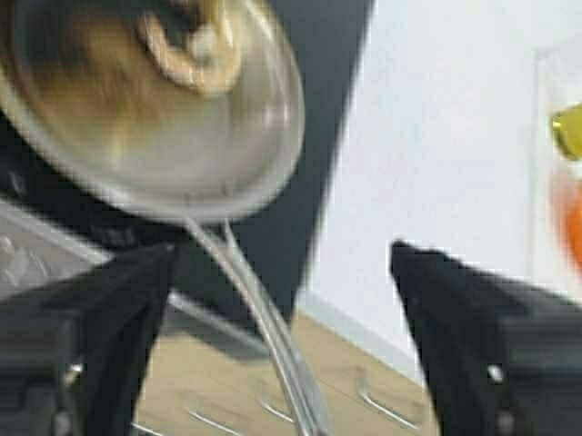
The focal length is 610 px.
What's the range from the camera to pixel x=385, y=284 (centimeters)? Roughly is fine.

53cm.

